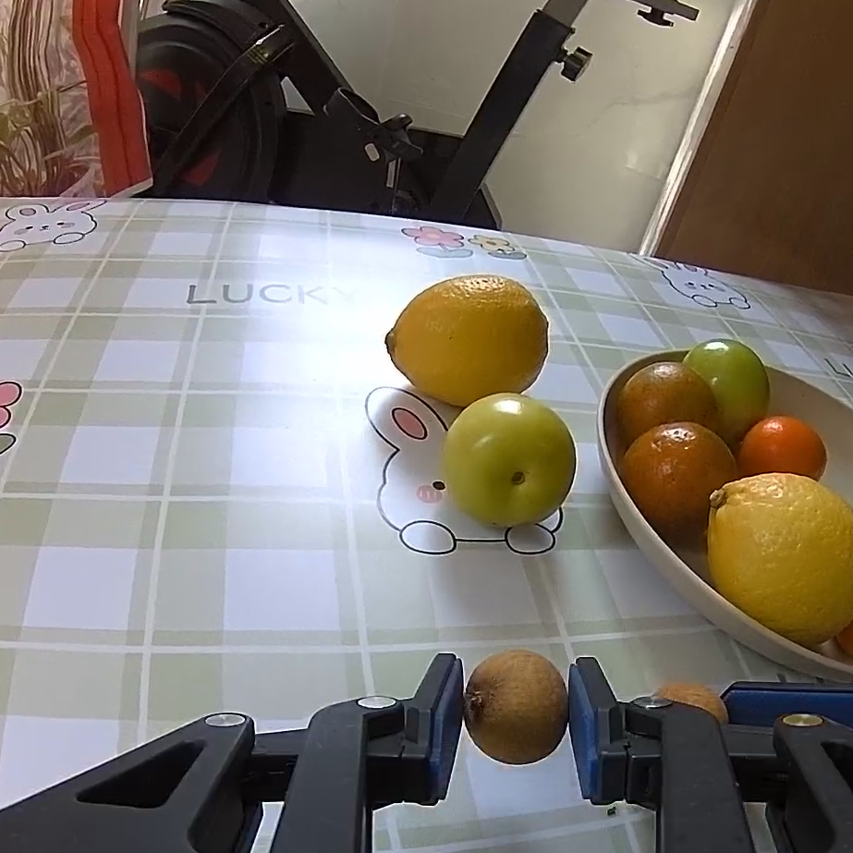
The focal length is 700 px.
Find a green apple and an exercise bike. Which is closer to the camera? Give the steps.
Green apple: at (506, 454), depth ≈ 22.0 cm
Exercise bike: at (219, 53), depth ≈ 85.5 cm
Comparison: 22.0 < 85.5
Answer: green apple
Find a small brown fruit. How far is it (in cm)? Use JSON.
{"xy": [517, 691], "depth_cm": 13.6}
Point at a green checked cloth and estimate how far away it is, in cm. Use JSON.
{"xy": [96, 499], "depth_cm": 20.3}
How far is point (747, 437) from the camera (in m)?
0.283
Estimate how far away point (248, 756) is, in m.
0.088
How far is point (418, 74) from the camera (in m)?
1.110
